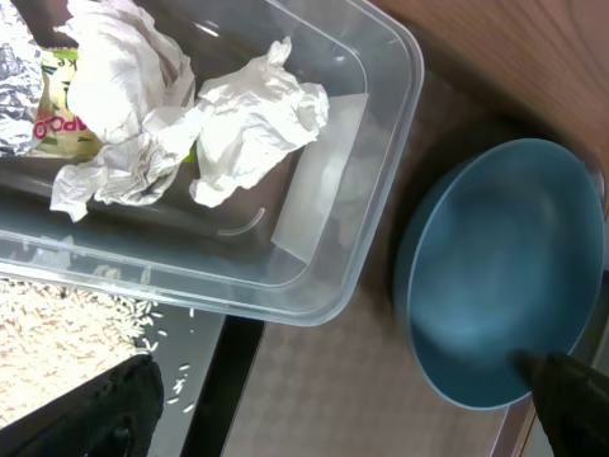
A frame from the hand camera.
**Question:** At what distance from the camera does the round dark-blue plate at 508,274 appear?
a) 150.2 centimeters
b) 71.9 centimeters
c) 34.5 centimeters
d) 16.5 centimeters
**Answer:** c) 34.5 centimeters

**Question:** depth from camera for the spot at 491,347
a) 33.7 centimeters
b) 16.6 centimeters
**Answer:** a) 33.7 centimeters

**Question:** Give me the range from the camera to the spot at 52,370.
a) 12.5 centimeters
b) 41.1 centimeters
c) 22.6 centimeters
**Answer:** c) 22.6 centimeters

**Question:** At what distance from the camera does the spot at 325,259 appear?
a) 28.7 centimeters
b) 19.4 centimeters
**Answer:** b) 19.4 centimeters

